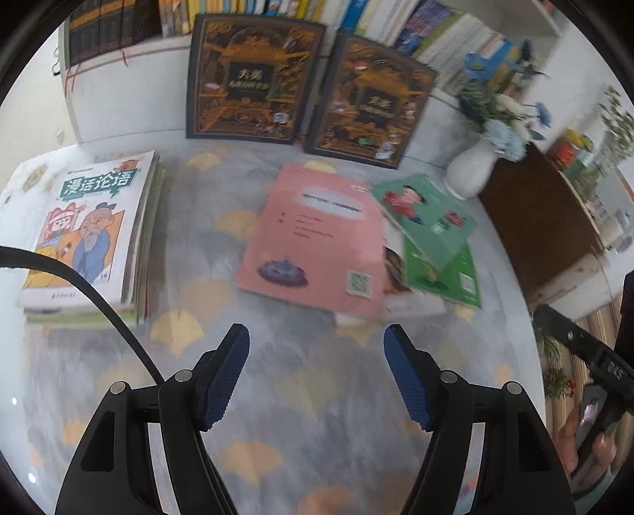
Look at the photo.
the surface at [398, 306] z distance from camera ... 11.0 in
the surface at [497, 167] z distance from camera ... 18.1 in
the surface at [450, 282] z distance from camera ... 12.6 in
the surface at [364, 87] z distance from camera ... 12.4 in
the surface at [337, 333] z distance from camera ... 9.8 in
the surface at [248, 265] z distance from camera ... 10.2 in
